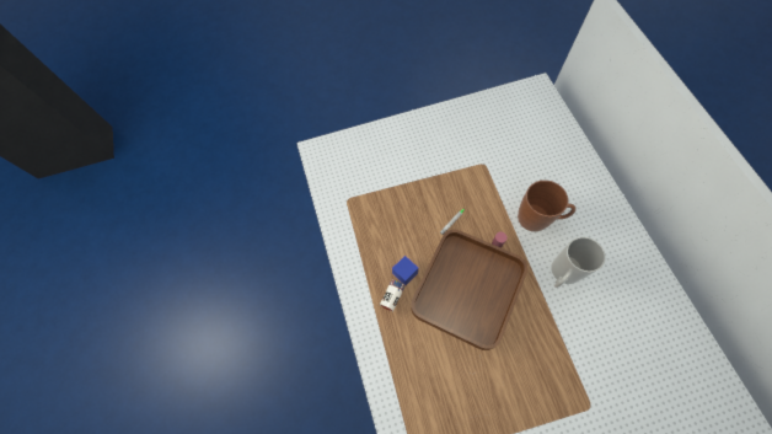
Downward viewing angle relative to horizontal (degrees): 64
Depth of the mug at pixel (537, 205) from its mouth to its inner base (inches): 4
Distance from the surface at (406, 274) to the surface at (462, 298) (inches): 5
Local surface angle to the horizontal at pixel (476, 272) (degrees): 0
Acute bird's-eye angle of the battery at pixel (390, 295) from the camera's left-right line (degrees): 64
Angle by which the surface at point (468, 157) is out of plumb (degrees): 90
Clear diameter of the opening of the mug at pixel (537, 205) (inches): 3
